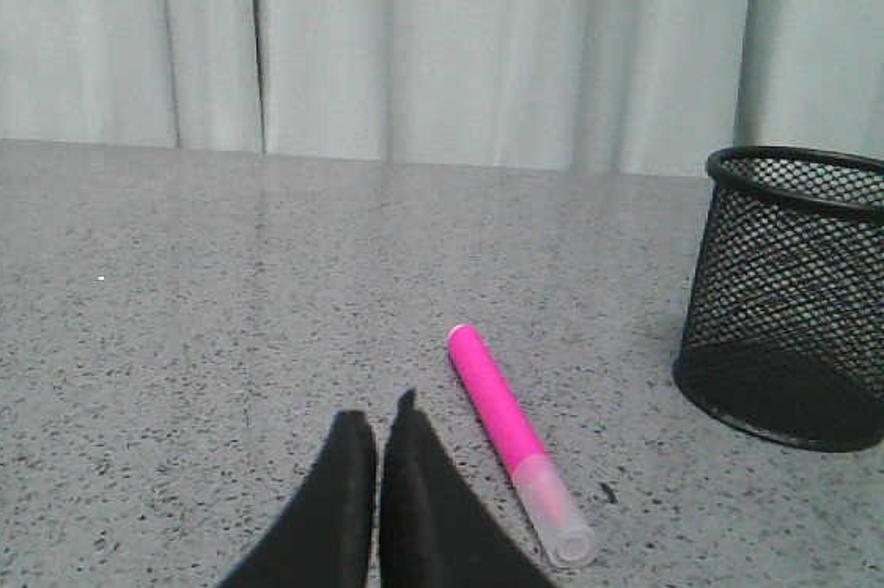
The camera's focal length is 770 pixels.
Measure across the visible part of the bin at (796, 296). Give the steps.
True size ≈ 12.7 cm
Edges: (778, 147), (778, 442)
Apparent size = 442 − 147 = 295 px
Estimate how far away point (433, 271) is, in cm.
43.7
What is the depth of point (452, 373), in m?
0.332
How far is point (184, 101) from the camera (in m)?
0.654
